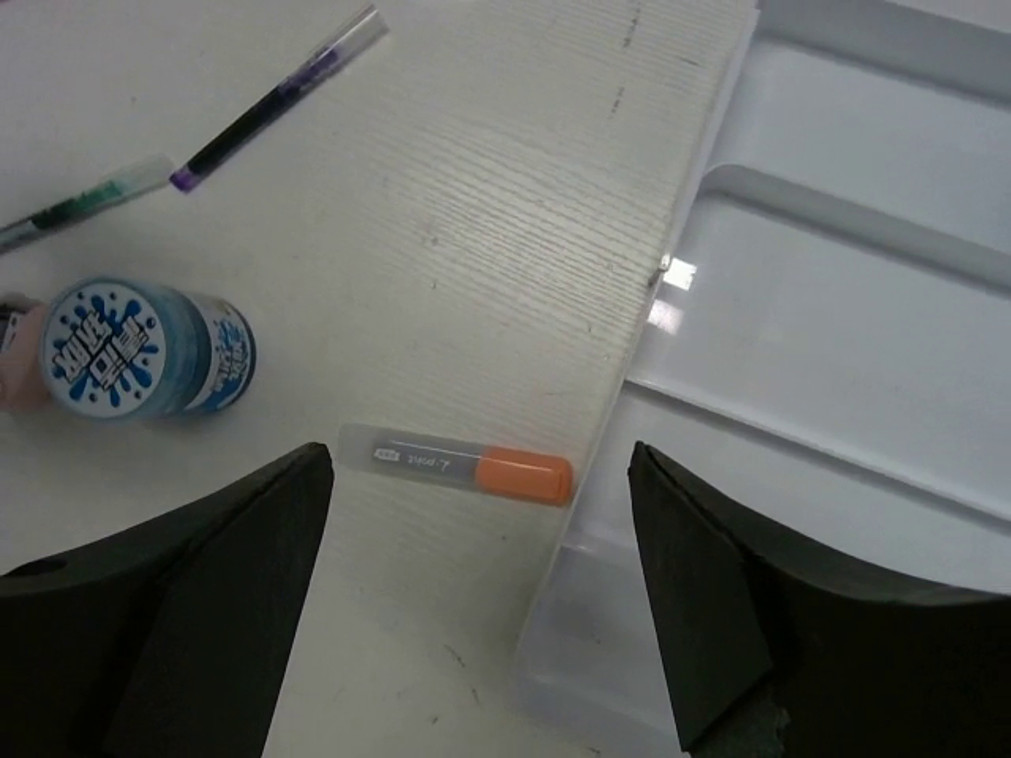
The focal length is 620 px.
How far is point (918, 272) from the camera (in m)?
0.287
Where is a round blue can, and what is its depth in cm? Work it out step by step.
Pixel: (131, 348)
Edges: (147, 283), (147, 416)
Size in pixels = 416 - 283 = 133 px
Actual size ≈ 5.8 cm
Depth = focal length × actual size / size in pixels = 620 × 5.8 / 133 = 27.0 cm
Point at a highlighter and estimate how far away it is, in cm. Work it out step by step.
Pixel: (503, 472)
Edges: (339, 445), (573, 483)
Size in pixels = √((573 - 339)² + (483 - 445)²) = 237 px
Actual size ≈ 12.2 cm
Depth = focal length × actual size / size in pixels = 620 × 12.2 / 237 = 31.9 cm
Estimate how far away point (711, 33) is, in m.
0.300
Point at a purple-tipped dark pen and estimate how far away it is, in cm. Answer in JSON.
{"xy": [359, 32], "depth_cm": 31.8}
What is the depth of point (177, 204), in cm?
33.5
